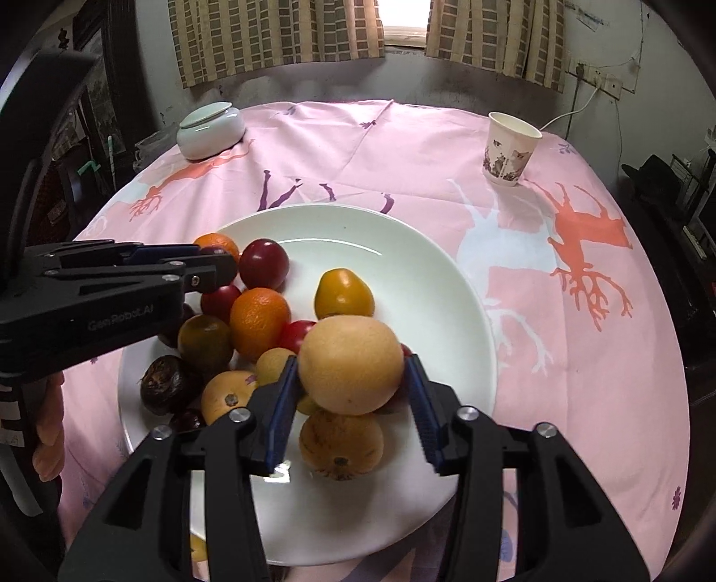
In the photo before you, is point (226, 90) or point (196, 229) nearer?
point (196, 229)

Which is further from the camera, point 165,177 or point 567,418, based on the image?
point 165,177

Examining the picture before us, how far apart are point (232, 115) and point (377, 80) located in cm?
68.8

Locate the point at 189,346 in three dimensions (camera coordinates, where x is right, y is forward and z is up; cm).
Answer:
(-10.3, 14.8, -3.3)

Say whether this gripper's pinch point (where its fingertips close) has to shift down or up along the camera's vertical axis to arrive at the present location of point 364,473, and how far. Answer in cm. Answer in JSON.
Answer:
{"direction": "down", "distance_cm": 5.2}

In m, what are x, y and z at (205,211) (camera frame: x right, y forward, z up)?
(-0.180, 0.288, 0.099)

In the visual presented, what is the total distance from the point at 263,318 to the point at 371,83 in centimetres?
104.6

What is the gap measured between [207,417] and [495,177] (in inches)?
15.05

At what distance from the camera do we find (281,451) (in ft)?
0.233

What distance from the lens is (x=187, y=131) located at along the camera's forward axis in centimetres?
36.8

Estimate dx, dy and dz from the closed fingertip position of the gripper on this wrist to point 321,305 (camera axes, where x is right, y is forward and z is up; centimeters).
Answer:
(-2.2, 4.0, 2.9)

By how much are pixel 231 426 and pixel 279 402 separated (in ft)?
0.067

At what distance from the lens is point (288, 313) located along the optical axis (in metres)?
0.163

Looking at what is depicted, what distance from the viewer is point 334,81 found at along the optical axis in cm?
83.5

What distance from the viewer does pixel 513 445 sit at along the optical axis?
6.2 cm

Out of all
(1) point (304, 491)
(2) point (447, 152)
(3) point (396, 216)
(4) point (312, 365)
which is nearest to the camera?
(4) point (312, 365)

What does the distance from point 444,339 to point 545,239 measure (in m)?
0.173

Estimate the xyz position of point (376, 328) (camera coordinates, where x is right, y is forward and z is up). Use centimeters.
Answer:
(0.9, 10.4, -1.4)

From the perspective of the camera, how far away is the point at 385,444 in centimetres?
14.1

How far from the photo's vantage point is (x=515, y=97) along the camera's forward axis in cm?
67.3

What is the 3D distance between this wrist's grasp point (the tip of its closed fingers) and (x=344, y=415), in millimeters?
23

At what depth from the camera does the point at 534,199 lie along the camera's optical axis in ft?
0.894

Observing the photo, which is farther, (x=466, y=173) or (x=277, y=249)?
(x=466, y=173)

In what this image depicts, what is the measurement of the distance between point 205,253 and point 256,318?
5.8 cm

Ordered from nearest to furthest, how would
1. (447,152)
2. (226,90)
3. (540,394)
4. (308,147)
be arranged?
(540,394), (447,152), (308,147), (226,90)

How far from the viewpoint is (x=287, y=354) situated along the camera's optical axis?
0.131 meters

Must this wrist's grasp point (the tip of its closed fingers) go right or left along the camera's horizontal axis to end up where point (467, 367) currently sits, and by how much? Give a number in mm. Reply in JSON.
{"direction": "right", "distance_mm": 66}
